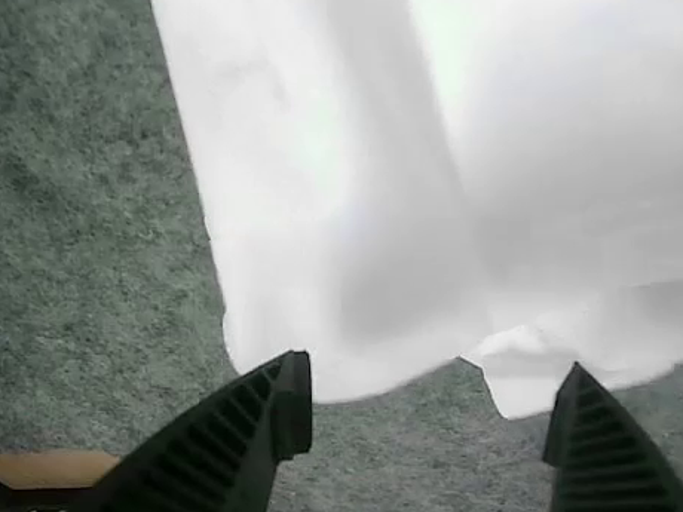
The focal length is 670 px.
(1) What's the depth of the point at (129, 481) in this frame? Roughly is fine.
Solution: That's 9 cm.
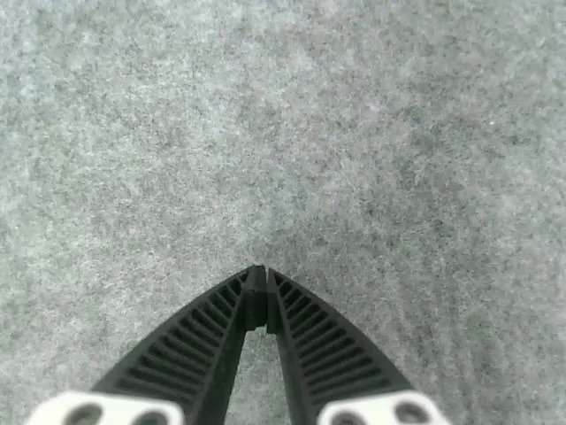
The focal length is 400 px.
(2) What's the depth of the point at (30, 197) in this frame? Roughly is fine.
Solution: That's 14 cm.
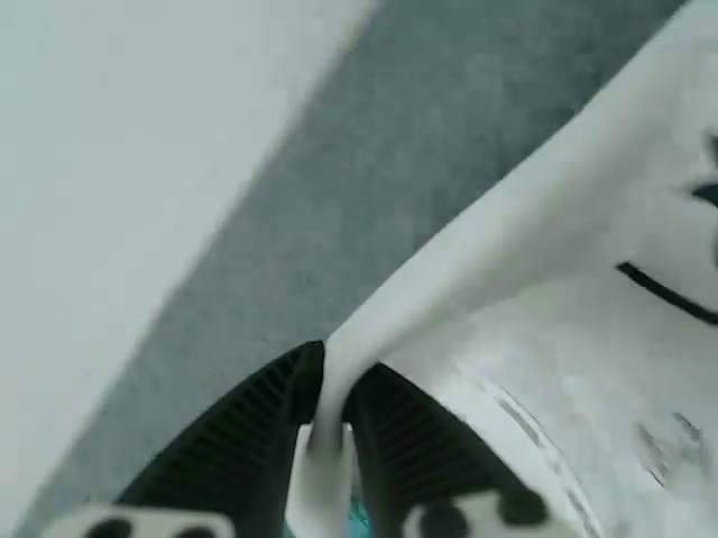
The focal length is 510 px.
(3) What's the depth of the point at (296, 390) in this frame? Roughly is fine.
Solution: That's 11 cm.
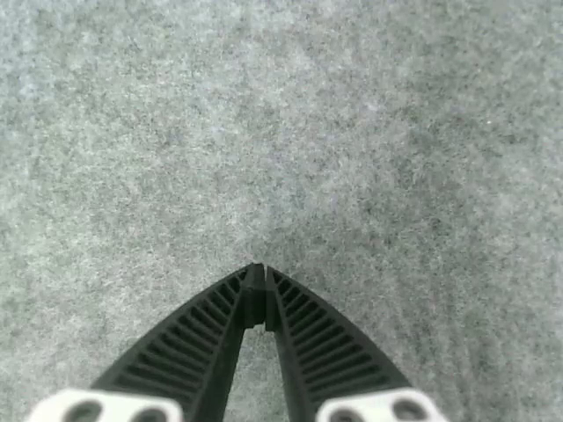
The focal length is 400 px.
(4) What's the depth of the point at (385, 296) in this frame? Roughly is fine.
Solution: That's 13 cm.
